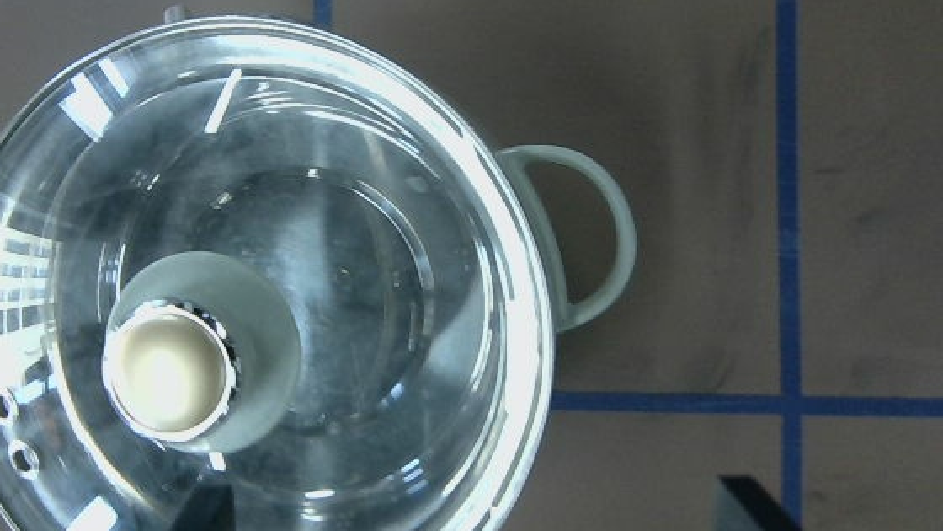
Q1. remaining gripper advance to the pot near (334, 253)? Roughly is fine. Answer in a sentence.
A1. The fingertips would draw level with the pot near (334, 253) after a forward move of 0.24 metres.

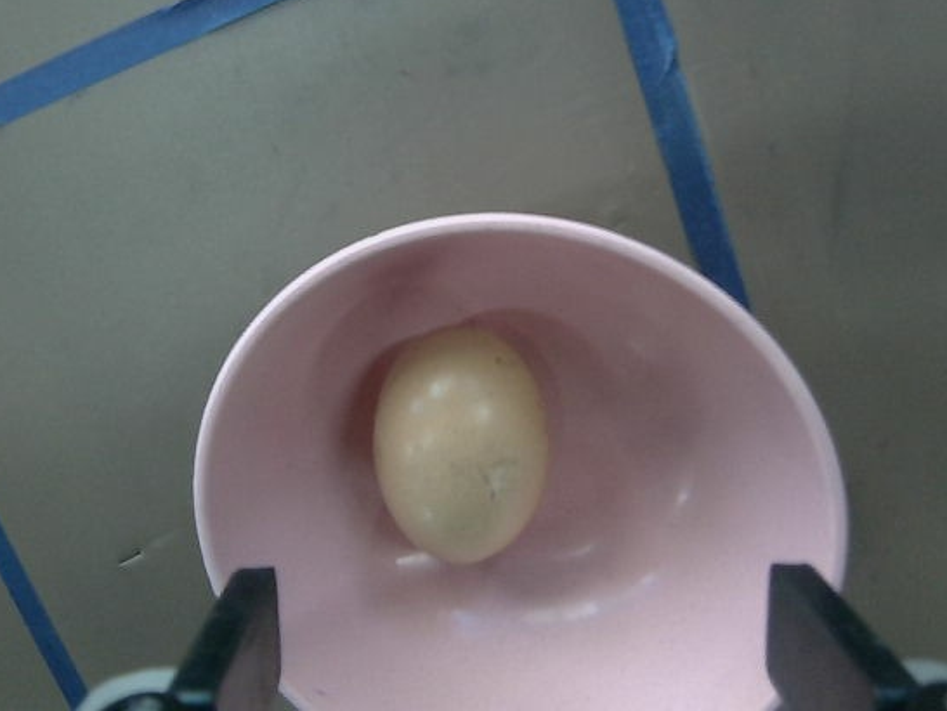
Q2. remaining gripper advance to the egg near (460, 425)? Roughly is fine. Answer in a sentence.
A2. The fingertips would draw level with the egg near (460, 425) after a forward move of 0.03 metres.

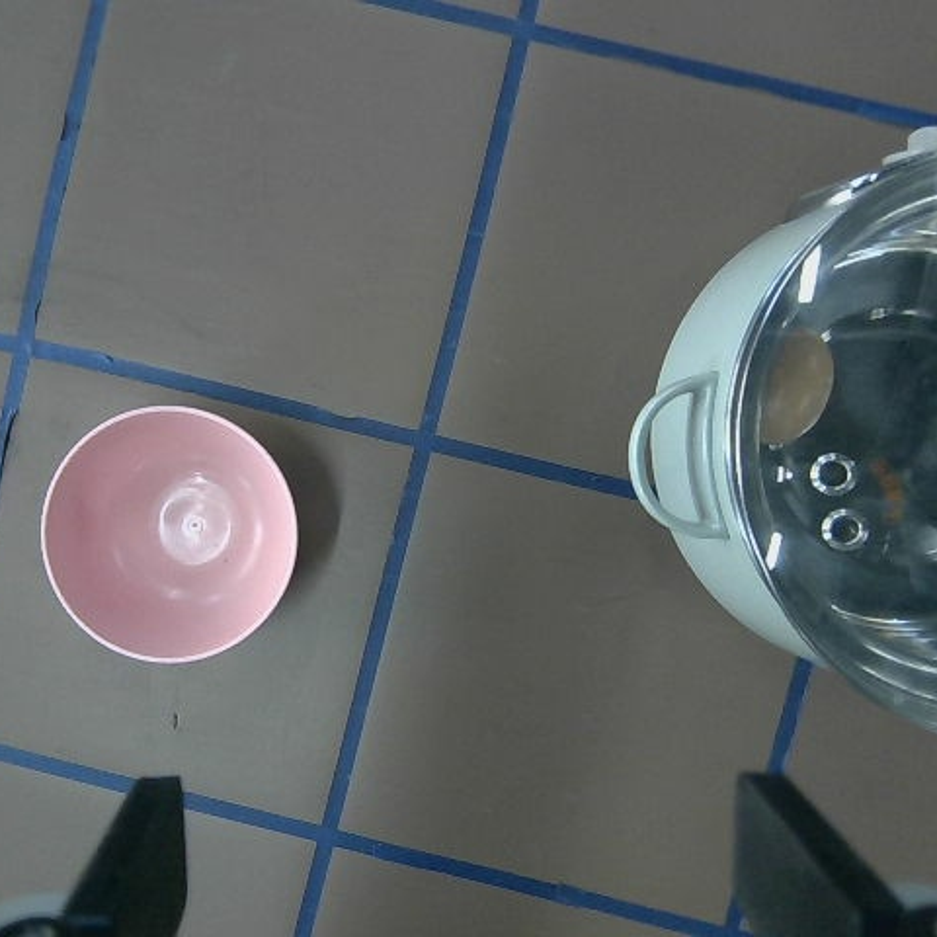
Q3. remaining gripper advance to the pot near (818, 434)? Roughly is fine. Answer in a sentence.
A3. The fingertips would draw level with the pot near (818, 434) after a forward move of 0.31 metres.

